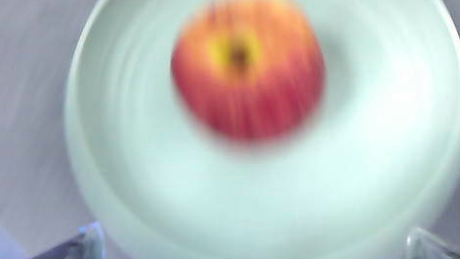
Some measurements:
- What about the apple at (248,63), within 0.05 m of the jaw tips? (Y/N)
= N
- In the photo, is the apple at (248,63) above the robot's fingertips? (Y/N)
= Y
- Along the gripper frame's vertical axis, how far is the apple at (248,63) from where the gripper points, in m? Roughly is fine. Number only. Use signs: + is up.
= 0.04
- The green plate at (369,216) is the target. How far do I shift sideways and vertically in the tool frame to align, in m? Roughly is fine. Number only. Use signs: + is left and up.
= [-0.06, -0.04]
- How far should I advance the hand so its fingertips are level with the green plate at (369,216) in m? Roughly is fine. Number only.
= 0.09
